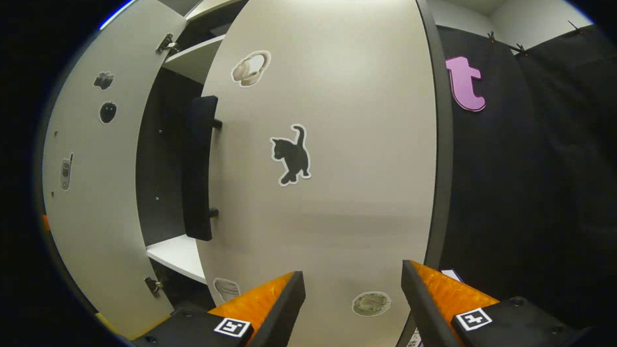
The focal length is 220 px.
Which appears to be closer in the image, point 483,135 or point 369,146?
point 369,146

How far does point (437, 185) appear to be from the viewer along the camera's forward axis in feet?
0.53

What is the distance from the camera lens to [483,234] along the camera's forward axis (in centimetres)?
49.4

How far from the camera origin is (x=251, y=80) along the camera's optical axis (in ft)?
0.62

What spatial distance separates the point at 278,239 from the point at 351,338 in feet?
0.59

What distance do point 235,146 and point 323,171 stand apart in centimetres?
8.9

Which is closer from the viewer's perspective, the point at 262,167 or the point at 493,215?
the point at 262,167

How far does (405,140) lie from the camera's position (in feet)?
0.55

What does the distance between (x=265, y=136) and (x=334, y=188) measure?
8.2 centimetres

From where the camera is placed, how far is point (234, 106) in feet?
0.63

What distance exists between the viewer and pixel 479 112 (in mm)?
516

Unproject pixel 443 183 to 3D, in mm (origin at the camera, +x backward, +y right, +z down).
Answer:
(-161, 122, 9)

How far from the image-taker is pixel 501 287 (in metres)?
0.43

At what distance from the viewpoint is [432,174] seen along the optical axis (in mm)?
163

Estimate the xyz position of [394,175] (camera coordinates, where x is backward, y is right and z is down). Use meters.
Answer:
(-0.169, 0.074, 0.001)

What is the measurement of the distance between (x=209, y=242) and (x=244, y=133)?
0.450 ft

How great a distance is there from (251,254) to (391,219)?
14.2cm

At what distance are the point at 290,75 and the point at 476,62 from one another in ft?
2.78

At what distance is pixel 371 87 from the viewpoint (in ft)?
0.56

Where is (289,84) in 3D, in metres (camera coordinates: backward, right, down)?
(-0.183, -0.021, -0.096)
